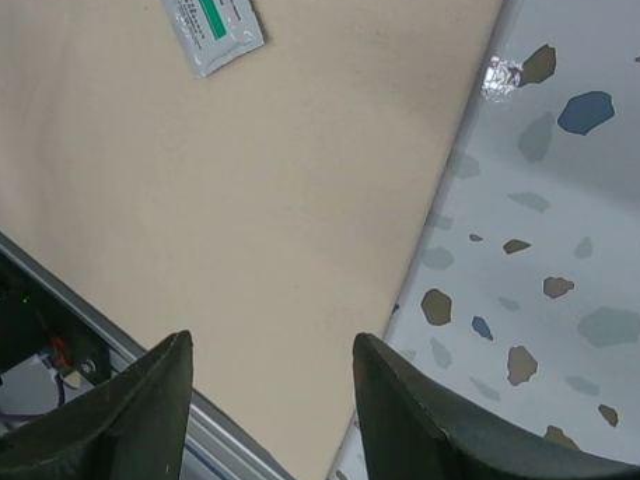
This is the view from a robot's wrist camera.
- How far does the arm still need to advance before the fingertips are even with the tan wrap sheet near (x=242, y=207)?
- Approximately 0.127m
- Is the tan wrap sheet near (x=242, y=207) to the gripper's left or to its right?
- Left
